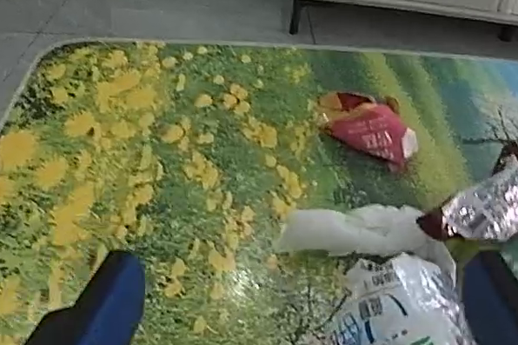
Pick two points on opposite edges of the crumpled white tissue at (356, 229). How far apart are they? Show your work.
Actual span ≈ 8.2 cm
Edges: (284, 221), (440, 240)
Span in the image = sqrt((440 - 284)^2 + (240 - 221)^2) = 157 px
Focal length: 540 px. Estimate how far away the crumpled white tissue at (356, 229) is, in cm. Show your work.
Distance = focal length * actual span / span in the image = 540 * 8.2 / 157 = 28.2 cm
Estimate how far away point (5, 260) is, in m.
0.240
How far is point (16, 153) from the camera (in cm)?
30.8
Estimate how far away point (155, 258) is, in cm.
26.0
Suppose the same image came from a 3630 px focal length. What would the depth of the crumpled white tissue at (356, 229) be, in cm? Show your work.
Distance = focal length * actual span / span in the image = 3630 * 8.2 / 157 = 189.6 cm
